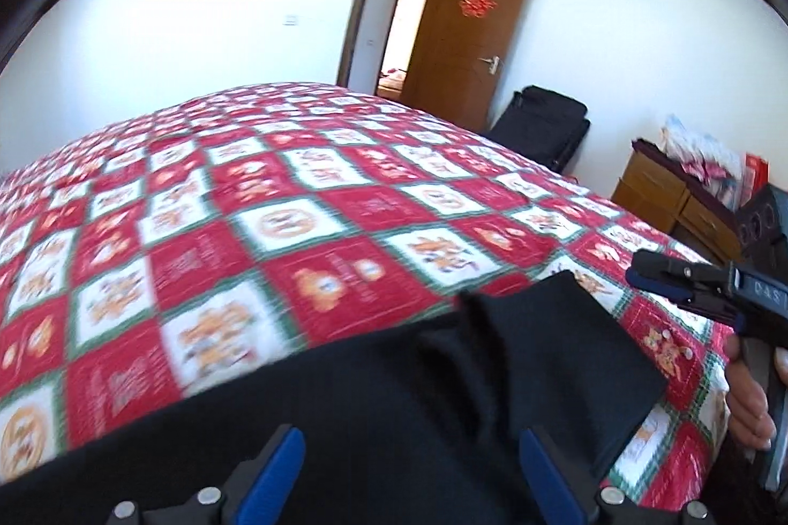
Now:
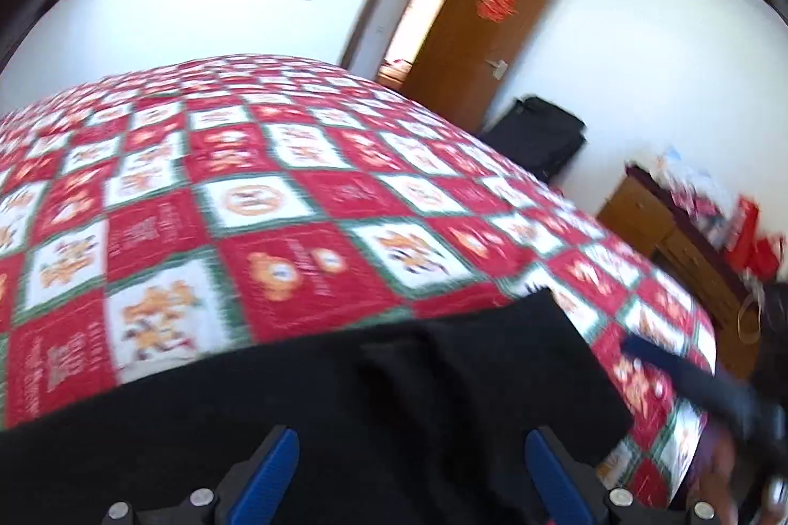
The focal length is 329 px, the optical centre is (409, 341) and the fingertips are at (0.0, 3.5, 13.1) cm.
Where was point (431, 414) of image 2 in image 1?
[483, 390]
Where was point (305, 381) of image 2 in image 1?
[365, 374]
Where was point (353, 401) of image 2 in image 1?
[410, 387]
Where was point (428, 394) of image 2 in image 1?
[479, 370]
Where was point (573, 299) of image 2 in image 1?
[598, 278]
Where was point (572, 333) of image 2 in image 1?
[599, 311]
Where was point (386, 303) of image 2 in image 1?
[426, 301]
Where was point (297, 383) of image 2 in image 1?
[357, 376]
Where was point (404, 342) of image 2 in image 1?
[457, 325]
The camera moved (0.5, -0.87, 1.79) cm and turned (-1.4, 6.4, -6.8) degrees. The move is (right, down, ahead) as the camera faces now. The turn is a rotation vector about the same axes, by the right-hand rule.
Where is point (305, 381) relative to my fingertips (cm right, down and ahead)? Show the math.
Match in image 1: (365, 374)
Lens distortion: small
Without the rotation = (365, 374) rotated by (1.4, -6.4, 6.8) degrees = (324, 359)
Parallax in y = 359 - 381 = -22 px
Pixels from centre = 359 - 341 = 18 px
Depth = (focal length × move down - pixels from centre × move ahead) / parallax = (329 × (-0.87) - 18 × 1.79) / (-22) = (-286.23 - 32.22) / (-22) = -318.45 / (-22) = 14.5 cm
Right of the camera ≈ -4.8 cm
Down from the camera ≈ 1.8 cm
From the fingertips = (right, down, depth) - fingertips = (-4.8, 1.8, 14.5) - (0.0, 3.5, 13.1) = (-4.8, -1.7, 1.4) cm
Would the fingertips close on that exact spot? no
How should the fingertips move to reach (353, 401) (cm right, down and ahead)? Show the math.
Match in image 1: (410, 387)
Lens distortion: small
Without the rotation = (410, 387) rotated by (1.4, -6.4, 6.8) degrees = (368, 377)
Parallax in y = 377 - 401 = -24 px
Pixels from centre = 377 - 341 = 36 px
Depth = (focal length × move down - pixels from centre × move ahead) / parallax = (329 × (-0.87) - 36 × 1.79) / (-24) = (-286.23 - 64.44) / (-24) = -350.67 / (-24) = 14.6 cm
Right of the camera = (x - centre x) × depth / focal length = (353 - 409) × 14.6 / 329 = -2.5 cm
Down from the camera = (y - centre y) × depth / focal length = (401 - 341) × 14.6 / 329 = 2.7 cm
From the fingertips = (right, down, depth) - fingertips = (-2.5, 2.7, 14.6) - (0.0, 3.5, 13.1) = (-2.5, -0.8, 1.5) cm
Would the fingertips close on that exact spot? no
